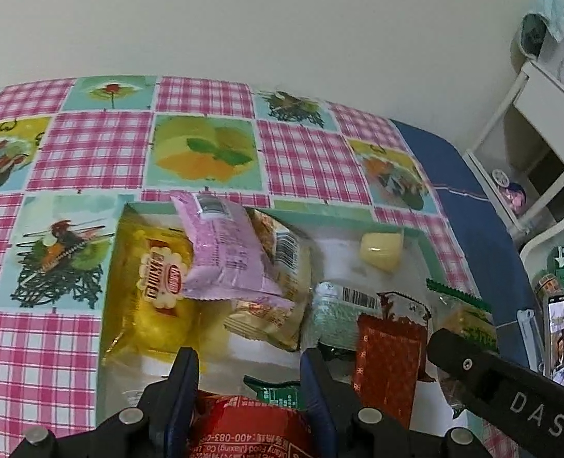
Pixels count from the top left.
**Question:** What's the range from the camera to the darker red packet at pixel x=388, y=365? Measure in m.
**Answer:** Around 0.201 m.

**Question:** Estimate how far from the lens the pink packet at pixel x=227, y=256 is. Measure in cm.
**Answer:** Around 17.1 cm.

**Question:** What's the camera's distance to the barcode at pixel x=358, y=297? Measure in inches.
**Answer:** Around 9.4 in.

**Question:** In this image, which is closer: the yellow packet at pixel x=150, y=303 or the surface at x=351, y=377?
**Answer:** The yellow packet at pixel x=150, y=303.

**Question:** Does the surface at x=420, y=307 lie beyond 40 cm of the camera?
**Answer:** No.

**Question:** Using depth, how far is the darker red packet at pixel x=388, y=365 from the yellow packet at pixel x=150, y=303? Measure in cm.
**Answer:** Around 16.5 cm.

